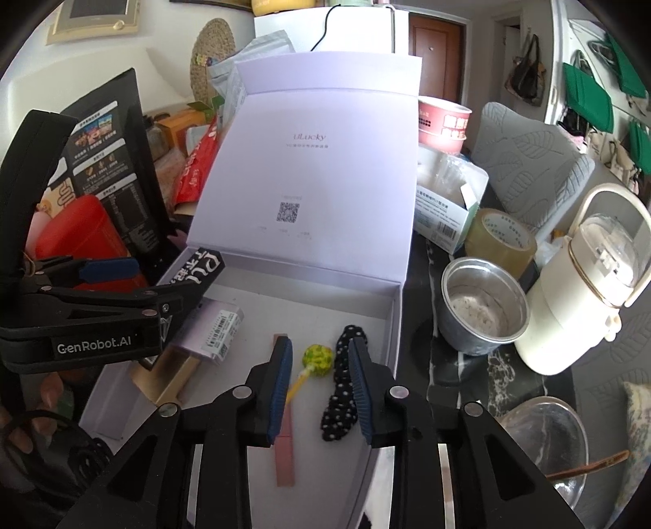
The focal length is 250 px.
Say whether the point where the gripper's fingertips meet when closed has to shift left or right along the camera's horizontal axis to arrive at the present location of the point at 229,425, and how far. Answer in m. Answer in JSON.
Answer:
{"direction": "left", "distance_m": 0.028}

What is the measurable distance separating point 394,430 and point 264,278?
0.653 feet

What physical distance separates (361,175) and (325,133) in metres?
0.07

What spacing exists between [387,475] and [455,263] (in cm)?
19.3

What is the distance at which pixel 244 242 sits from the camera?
0.23m

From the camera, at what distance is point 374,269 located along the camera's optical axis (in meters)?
0.20

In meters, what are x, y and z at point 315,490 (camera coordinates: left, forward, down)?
(0.003, 0.136, 0.157)

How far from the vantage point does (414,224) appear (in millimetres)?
327

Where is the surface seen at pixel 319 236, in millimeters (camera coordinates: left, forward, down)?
(1, 213, -36)

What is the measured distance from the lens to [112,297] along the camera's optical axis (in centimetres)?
8.7

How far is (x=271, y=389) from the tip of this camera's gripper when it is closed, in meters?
0.05

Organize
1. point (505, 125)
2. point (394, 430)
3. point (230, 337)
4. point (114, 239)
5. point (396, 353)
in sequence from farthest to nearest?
1. point (505, 125)
2. point (114, 239)
3. point (230, 337)
4. point (396, 353)
5. point (394, 430)

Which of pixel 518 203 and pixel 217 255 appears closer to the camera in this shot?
pixel 217 255

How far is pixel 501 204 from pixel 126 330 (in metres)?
0.58

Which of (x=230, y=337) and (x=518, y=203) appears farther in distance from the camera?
(x=518, y=203)

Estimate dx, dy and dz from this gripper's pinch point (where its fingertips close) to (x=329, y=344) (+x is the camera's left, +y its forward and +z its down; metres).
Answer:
(-0.008, 0.093, 0.024)

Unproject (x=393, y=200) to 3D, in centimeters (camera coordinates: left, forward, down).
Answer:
(-6.4, 20.6, -6.8)

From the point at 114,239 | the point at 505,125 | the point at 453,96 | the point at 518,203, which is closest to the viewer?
the point at 114,239

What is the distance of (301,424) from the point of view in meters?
0.17

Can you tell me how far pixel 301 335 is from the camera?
0.23 meters

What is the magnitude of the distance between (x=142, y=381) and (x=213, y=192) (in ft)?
0.66

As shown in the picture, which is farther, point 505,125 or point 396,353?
point 505,125

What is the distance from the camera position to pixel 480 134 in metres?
0.52

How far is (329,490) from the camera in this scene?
13.6cm

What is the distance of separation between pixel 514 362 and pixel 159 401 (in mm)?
330

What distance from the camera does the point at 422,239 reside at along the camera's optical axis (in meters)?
0.32

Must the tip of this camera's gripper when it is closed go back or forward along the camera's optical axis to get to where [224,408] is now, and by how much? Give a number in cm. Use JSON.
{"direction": "back", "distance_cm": 6.2}
